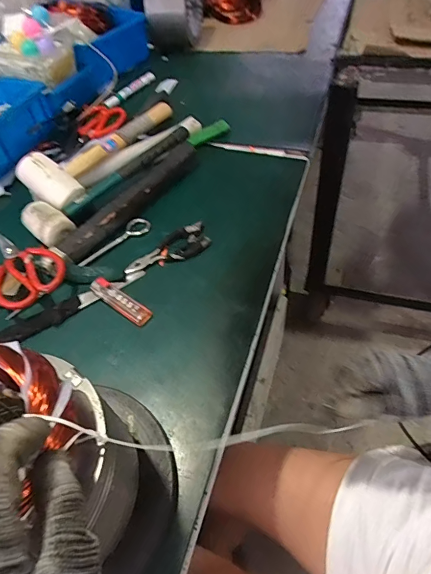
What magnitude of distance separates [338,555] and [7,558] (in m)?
0.402

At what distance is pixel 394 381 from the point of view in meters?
0.360

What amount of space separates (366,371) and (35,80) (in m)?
0.714

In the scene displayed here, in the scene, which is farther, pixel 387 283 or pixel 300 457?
pixel 387 283

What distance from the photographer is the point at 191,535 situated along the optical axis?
333mm

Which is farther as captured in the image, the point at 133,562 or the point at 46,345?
the point at 46,345

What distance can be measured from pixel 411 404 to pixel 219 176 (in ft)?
1.354

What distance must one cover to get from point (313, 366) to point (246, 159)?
757 mm

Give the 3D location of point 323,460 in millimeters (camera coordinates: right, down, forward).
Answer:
(144, 232, 514)

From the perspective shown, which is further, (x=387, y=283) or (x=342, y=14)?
(x=387, y=283)

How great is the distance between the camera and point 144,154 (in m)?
0.589

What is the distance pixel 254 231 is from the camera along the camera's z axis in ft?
1.737

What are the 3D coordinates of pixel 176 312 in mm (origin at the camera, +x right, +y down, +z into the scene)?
(-47, 30, 462)

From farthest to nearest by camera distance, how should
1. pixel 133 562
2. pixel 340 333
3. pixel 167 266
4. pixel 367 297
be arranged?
pixel 340 333 → pixel 367 297 → pixel 167 266 → pixel 133 562

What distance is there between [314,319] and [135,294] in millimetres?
863

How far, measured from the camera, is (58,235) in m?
0.516

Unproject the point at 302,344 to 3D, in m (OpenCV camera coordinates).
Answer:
(0.272, 0.179, 1.205)

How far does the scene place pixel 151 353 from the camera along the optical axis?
1.414 ft

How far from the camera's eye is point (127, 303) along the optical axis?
1.519 ft

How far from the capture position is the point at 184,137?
607mm

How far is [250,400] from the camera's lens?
2.437 feet

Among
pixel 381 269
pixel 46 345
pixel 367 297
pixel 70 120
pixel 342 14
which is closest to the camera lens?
pixel 46 345

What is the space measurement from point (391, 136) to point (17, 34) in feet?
5.290
